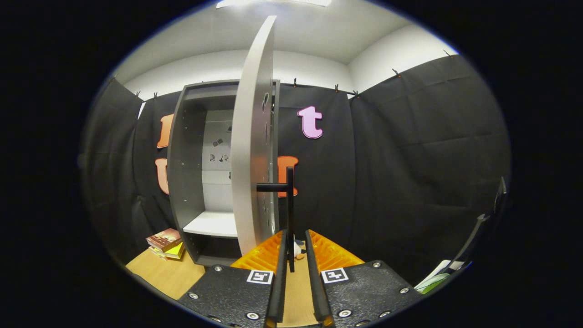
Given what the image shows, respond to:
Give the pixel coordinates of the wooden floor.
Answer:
(166, 275)

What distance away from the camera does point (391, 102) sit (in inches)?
31.62

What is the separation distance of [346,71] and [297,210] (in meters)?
2.08

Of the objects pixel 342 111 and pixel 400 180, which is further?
pixel 342 111

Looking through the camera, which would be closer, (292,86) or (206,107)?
(206,107)

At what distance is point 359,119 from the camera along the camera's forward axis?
1.09 metres

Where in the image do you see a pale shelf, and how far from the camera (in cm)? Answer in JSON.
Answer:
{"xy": [214, 224], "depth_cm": 50.1}

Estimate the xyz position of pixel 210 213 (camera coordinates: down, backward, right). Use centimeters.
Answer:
(24.9, -62.9, -42.4)

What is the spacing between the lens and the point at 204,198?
66.6cm

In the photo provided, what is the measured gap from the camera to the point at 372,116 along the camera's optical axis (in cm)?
97.6

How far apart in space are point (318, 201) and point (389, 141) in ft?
2.27

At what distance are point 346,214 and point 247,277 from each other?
3.764ft

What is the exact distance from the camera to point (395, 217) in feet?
2.54

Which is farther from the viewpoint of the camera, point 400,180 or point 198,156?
point 400,180

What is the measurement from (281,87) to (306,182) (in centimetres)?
87.3

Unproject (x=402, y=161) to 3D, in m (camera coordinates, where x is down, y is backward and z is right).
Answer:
(-0.061, -0.769, 0.682)

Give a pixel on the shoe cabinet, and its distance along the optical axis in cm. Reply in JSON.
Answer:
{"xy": [200, 173], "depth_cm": 65.0}

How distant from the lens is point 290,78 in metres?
1.29

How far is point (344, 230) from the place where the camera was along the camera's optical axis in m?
1.06

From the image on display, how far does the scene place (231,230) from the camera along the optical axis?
47.1 centimetres
